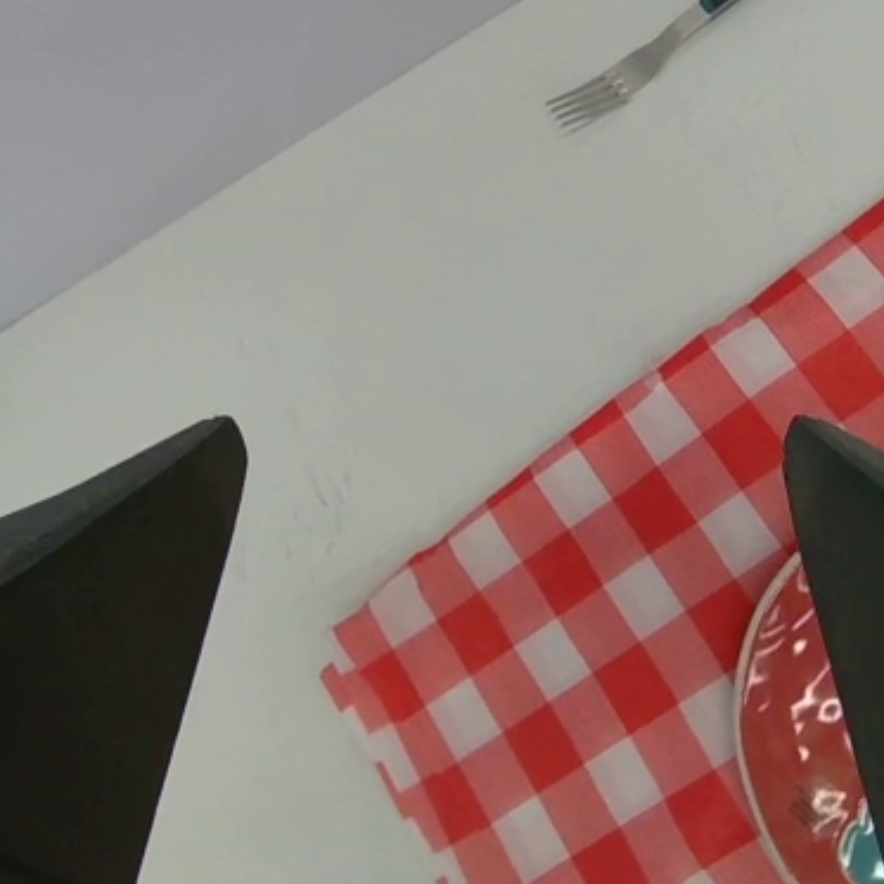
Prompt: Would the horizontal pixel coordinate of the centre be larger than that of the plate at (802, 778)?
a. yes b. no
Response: b.

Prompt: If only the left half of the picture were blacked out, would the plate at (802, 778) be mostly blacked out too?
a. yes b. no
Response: b.

